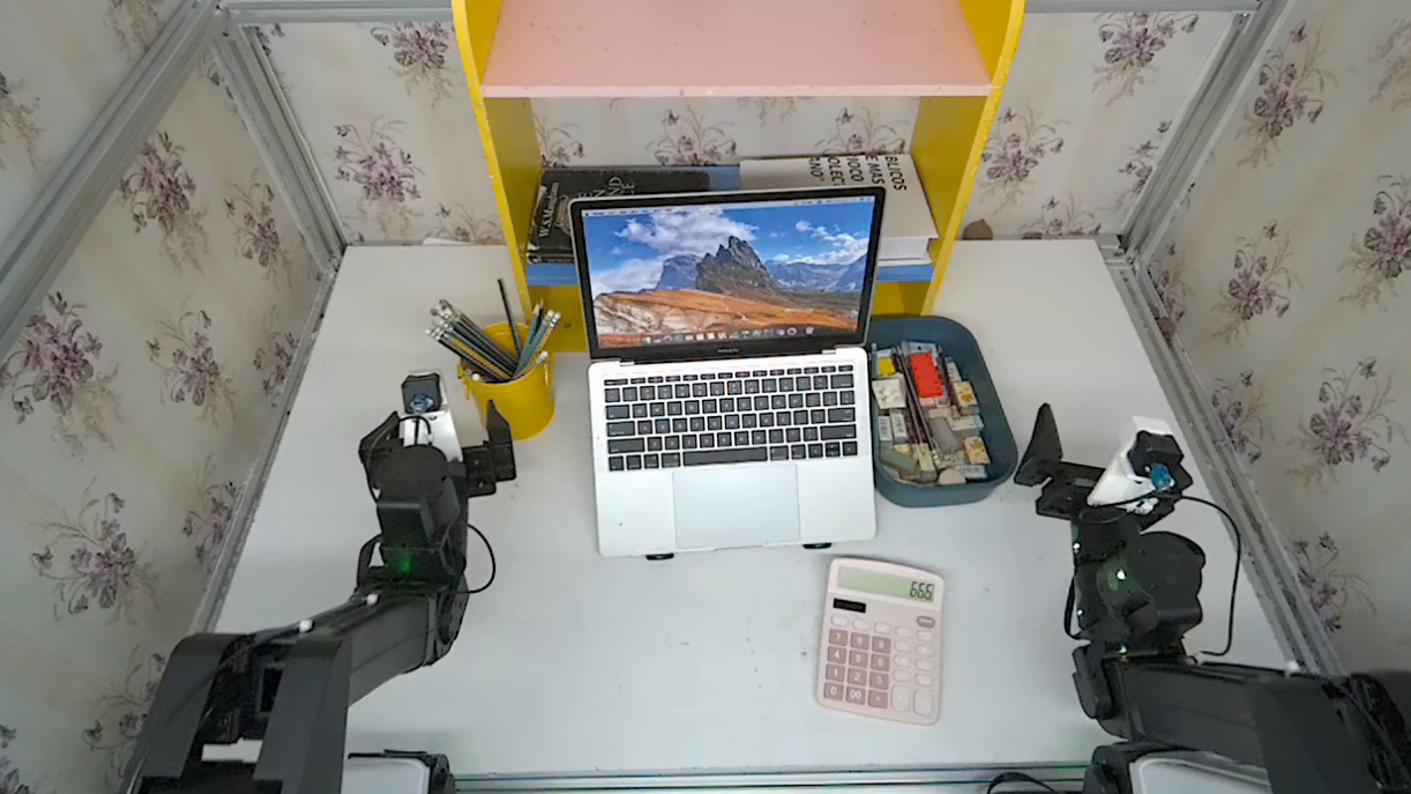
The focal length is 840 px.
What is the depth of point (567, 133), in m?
1.143
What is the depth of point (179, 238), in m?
0.925
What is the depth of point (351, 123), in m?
1.125
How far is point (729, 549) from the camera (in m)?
0.924
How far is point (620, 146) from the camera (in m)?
1.155
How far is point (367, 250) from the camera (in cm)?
124.1
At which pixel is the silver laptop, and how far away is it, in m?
(732, 334), 0.904 m
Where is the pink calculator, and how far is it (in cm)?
(887, 608), 86.6 cm
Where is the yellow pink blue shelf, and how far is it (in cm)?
(531, 35), 85.6 cm
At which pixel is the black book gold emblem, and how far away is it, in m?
(559, 184), 1.068 m
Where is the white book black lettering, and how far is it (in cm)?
(908, 232), 99.5 cm
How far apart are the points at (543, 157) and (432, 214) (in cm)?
19.4
